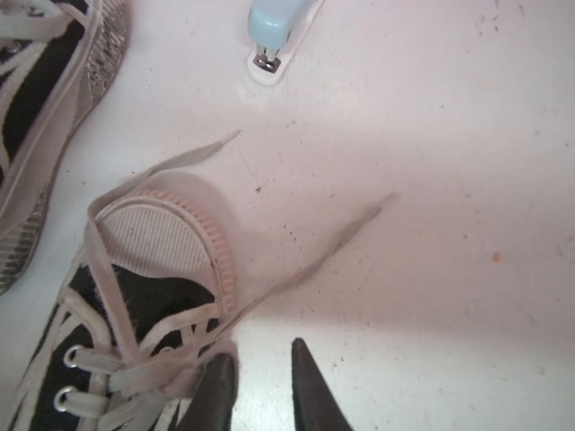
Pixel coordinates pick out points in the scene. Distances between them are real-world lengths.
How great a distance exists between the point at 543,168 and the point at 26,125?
37.6 cm

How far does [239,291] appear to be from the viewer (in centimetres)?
16.7

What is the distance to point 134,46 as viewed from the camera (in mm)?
188

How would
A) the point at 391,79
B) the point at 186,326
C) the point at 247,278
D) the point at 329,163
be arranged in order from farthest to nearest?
the point at 391,79 > the point at 329,163 > the point at 247,278 > the point at 186,326

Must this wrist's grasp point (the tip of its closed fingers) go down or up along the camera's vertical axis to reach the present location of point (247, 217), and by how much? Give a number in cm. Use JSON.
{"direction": "up", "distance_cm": 4.9}

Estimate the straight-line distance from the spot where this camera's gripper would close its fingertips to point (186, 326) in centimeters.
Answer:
5.6

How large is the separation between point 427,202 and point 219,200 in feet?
0.53

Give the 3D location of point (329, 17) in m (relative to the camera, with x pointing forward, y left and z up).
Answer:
(0.217, -0.036, 0.163)

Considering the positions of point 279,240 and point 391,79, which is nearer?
point 279,240

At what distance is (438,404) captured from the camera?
0.576 feet

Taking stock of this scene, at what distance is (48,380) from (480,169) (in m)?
0.31

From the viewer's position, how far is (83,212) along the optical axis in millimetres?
161

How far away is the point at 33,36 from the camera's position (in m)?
0.13

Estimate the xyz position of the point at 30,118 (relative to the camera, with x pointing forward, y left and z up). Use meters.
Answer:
(0.130, 0.153, 0.054)

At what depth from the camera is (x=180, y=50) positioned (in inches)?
7.57

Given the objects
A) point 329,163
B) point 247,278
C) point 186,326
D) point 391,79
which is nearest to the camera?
point 186,326

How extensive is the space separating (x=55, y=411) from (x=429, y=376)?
0.717 feet

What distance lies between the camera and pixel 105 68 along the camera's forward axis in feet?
0.56

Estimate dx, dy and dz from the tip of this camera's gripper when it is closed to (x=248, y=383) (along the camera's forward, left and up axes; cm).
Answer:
(6.5, 1.8, -5.4)

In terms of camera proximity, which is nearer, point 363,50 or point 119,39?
point 119,39

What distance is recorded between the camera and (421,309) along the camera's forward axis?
7.27 inches

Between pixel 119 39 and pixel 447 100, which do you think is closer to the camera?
pixel 119 39

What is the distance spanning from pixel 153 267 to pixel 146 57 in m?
0.16

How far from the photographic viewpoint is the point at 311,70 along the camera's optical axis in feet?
0.67

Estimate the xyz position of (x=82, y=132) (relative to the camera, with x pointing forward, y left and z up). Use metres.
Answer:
(0.170, 0.156, 0.059)

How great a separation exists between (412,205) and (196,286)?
168mm

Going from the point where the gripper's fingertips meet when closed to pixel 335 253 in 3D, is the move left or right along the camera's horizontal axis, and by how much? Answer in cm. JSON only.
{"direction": "right", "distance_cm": 4.2}
